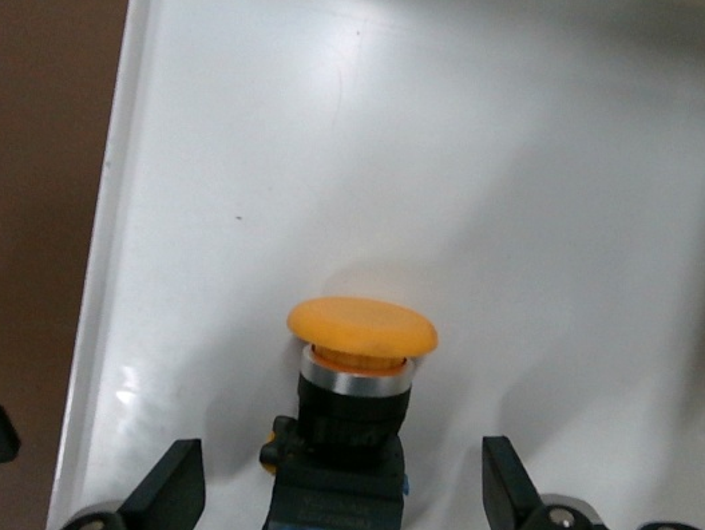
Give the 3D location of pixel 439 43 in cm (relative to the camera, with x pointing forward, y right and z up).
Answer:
(18.9, 3.2, 8.2)

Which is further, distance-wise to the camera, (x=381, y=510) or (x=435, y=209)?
(x=435, y=209)

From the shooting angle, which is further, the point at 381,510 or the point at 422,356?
the point at 422,356

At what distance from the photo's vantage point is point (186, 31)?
7.51 inches

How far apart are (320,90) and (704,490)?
21.4cm

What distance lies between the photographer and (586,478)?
8.05 inches

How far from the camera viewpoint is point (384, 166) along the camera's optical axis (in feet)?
0.637

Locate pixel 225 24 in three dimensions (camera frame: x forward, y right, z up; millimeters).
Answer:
(190, -46, 88)

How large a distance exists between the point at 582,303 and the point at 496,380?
0.045m

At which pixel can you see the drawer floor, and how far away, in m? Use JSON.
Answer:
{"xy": [480, 180], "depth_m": 0.193}

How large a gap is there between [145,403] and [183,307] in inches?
1.64

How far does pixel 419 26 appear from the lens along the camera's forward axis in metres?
0.189

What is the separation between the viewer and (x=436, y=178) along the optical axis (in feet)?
0.636

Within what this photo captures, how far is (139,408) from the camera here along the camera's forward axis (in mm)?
207

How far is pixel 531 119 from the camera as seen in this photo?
19.1 centimetres

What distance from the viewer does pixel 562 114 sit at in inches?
7.49

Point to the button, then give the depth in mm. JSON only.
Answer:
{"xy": [353, 400], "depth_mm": 158}

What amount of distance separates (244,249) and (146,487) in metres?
0.095

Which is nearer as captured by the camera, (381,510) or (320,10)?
(381,510)
